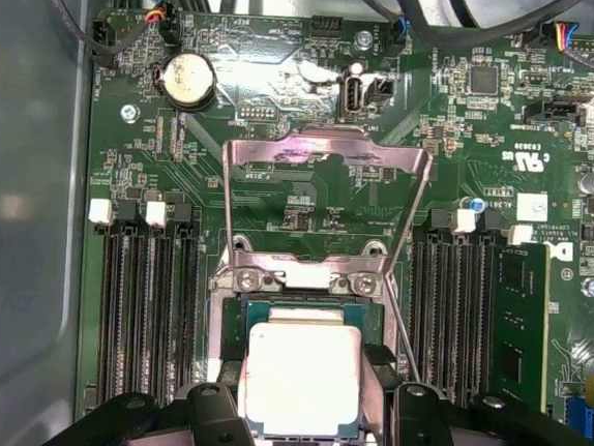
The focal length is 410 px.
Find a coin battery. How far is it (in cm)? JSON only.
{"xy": [188, 79], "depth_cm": 16.4}
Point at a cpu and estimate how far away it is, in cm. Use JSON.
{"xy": [297, 379], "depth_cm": 15.3}
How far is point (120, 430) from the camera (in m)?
0.088
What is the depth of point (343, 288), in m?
0.164
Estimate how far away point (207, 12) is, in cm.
17.0
